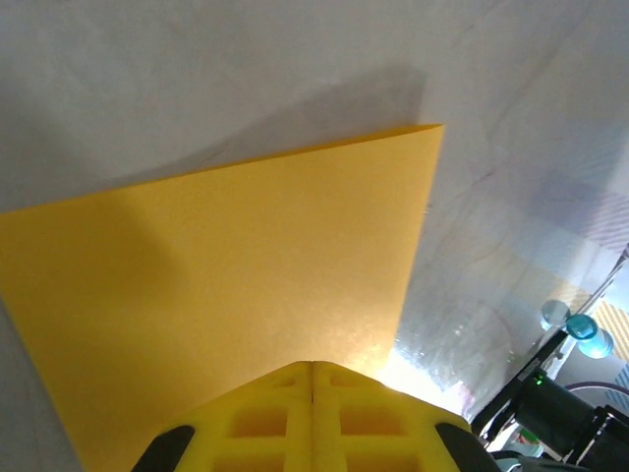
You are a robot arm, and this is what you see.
Between the sheet at (226, 275) and the spot at (178, 206), how far is it? Roughly is fine. Roughly 20 millimeters.
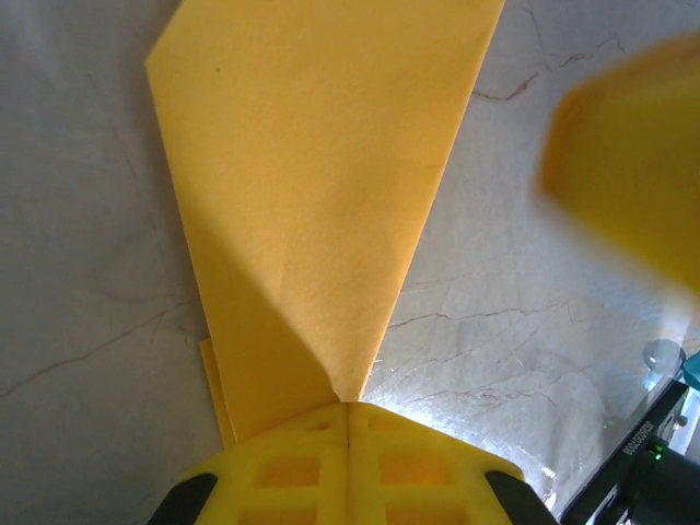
Between the paper at (316, 207) and the spot at (358, 423), how far is it? Roughly is fine. Roughly 40 millimeters.
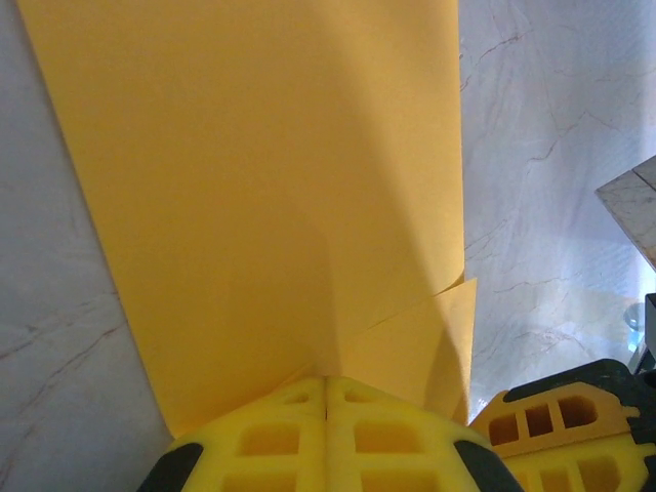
Between the spot at (487, 374) and the pale marbled tabletop at (554, 154), how far is it? Roughly is fine. Roughly 98 millimeters.
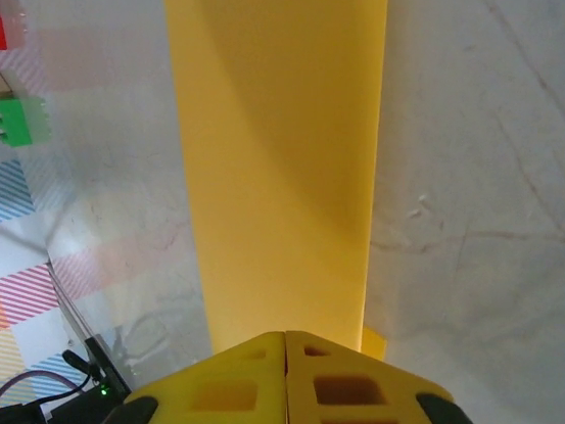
Between the spot at (44, 357) and the strip at (279, 150), how far is it? Roughly is fine. Roughly 767 millimeters.
